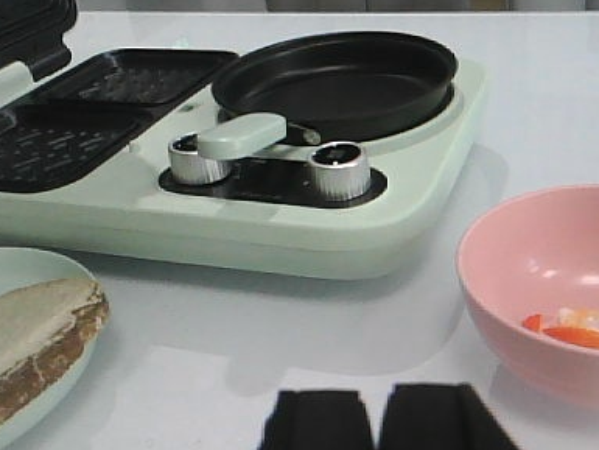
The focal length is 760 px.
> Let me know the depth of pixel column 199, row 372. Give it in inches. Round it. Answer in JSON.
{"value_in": 15}
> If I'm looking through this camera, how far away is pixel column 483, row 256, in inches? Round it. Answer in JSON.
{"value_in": 14}
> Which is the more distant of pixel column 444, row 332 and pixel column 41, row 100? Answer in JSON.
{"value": "pixel column 41, row 100"}
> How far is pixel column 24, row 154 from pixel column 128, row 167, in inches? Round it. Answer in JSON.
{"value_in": 4}
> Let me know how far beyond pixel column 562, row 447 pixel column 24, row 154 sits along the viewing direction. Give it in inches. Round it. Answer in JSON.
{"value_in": 8}
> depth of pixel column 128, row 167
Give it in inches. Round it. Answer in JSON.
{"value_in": 18}
